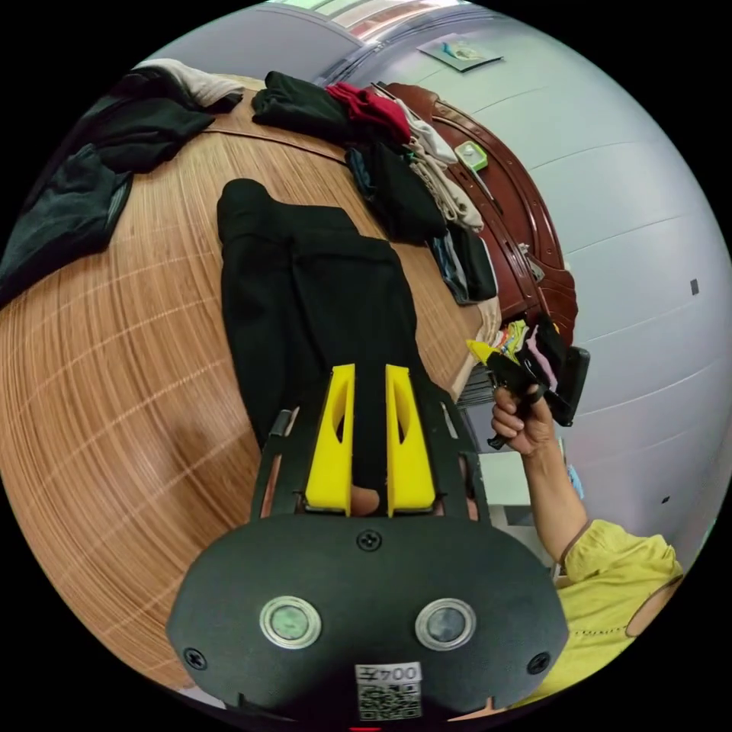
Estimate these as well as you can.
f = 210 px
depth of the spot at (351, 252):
33.0 cm
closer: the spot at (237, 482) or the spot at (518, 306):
the spot at (237, 482)
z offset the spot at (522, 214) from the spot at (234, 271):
75.8 cm
